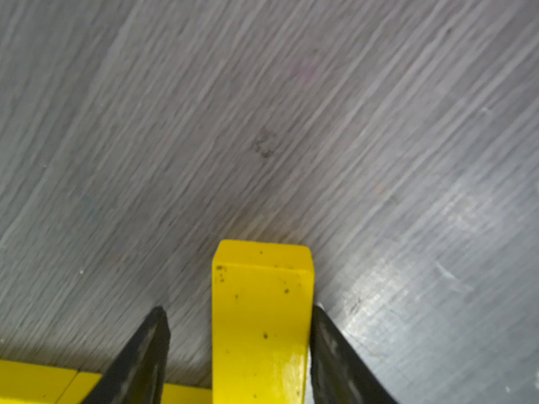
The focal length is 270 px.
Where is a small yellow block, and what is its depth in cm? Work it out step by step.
Location: (262, 274)
Opposite edges: (212, 322), (310, 322)
Span in pixels = 310 - 212 = 98 px
Actual span: about 2.9 cm
Distance from the camera = focal length * actual span / span in pixels = 270 * 2.9 / 98 = 8.0 cm
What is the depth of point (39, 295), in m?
0.112
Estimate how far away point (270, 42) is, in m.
0.082
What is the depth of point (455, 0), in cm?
7.3
